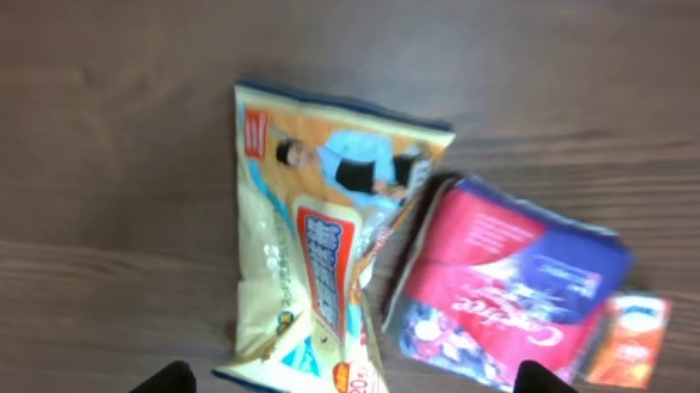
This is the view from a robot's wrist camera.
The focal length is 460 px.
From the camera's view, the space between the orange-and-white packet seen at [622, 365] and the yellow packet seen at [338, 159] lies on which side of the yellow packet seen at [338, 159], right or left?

Right

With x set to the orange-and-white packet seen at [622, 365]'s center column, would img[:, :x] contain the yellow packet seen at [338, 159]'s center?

Yes

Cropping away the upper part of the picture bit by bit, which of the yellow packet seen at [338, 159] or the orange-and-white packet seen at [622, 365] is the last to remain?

The orange-and-white packet

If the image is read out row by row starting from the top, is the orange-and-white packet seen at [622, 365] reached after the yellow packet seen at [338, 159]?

Yes

